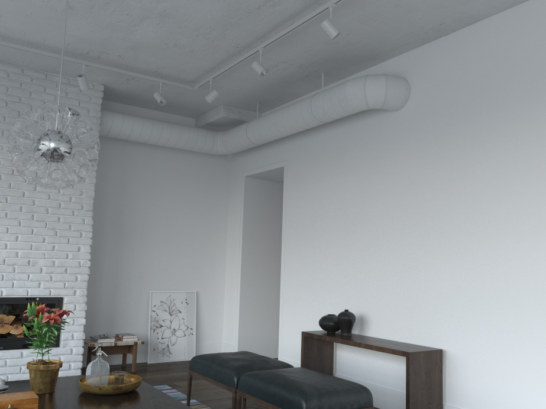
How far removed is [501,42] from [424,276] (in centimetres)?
195

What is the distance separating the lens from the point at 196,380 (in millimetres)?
5582

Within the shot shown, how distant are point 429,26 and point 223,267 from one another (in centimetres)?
427

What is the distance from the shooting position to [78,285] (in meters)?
5.63

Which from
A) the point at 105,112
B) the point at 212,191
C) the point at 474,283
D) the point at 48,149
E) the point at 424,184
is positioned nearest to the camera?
the point at 48,149

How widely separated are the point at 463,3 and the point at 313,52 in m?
1.45

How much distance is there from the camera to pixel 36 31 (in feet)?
15.3

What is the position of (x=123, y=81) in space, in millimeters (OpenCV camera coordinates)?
(-1659, -1367, 5873)

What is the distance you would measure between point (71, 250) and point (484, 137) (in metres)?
4.22

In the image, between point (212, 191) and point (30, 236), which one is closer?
point (30, 236)

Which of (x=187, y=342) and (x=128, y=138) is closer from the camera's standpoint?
(x=128, y=138)

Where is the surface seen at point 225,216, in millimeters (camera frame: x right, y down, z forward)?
(-662, 170, 7363)

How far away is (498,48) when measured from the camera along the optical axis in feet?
13.1

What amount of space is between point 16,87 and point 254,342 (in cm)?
418

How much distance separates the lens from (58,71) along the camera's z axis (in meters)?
5.64

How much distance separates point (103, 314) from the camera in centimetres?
634

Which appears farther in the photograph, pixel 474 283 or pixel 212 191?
pixel 212 191

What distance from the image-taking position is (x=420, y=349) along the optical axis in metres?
4.10

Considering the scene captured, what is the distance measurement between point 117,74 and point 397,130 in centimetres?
302

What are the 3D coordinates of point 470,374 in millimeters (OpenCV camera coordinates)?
(1492, 1284, 3933)

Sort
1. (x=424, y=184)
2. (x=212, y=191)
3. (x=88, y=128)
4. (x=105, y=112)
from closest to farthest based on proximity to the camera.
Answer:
1. (x=88, y=128)
2. (x=424, y=184)
3. (x=105, y=112)
4. (x=212, y=191)

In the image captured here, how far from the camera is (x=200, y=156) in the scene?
7226 millimetres

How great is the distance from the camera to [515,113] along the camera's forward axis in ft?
12.6
